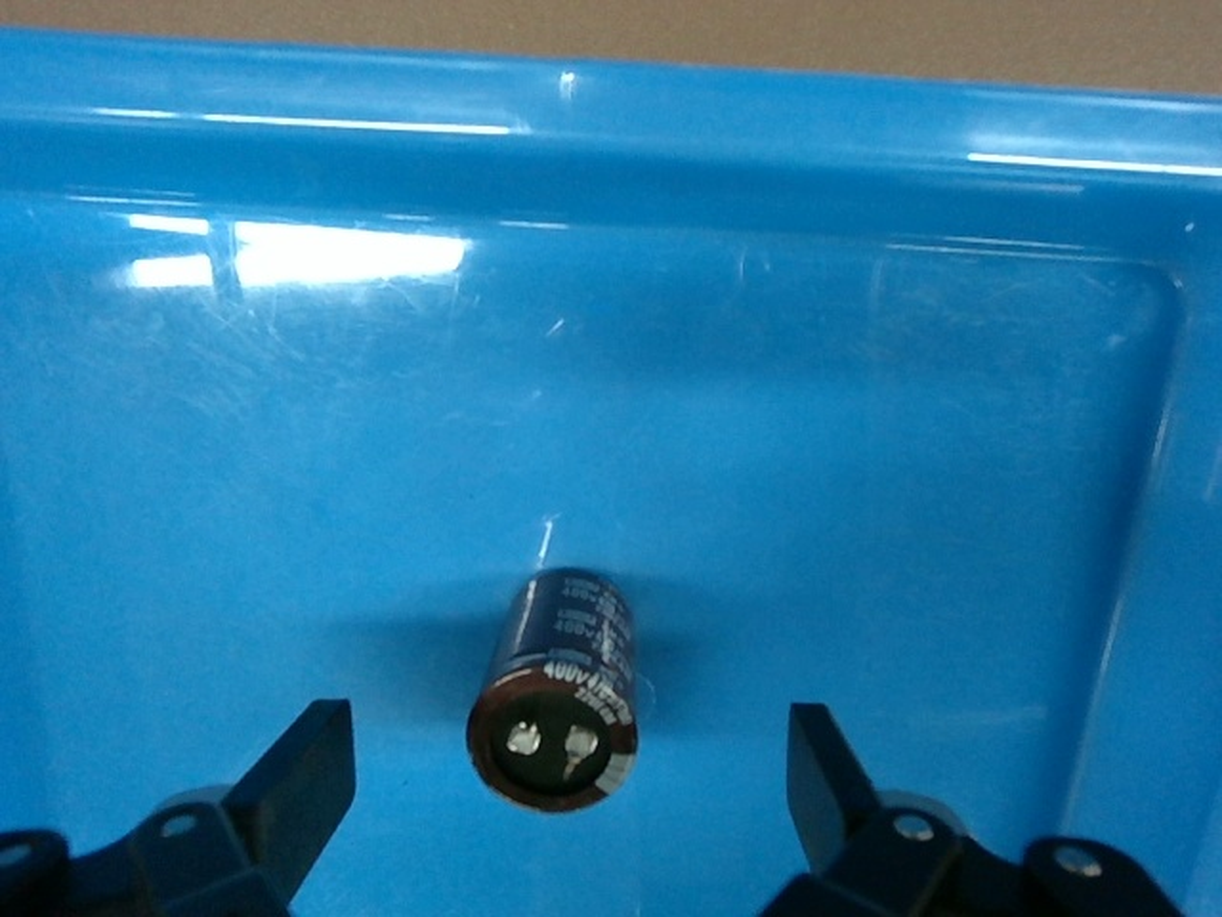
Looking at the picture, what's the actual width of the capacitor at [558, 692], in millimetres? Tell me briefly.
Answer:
The width of the capacitor at [558, 692] is 28 millimetres.
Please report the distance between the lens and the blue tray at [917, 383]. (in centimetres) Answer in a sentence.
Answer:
From where the picture was taken, the blue tray at [917, 383] is about 16.1 centimetres away.
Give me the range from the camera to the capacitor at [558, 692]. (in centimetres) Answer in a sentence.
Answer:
From where the picture was taken, the capacitor at [558, 692] is about 12.8 centimetres away.
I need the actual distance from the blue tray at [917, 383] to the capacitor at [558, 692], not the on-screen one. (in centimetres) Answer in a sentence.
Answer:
The segment joining the blue tray at [917, 383] and the capacitor at [558, 692] has a length of 10.1 centimetres.
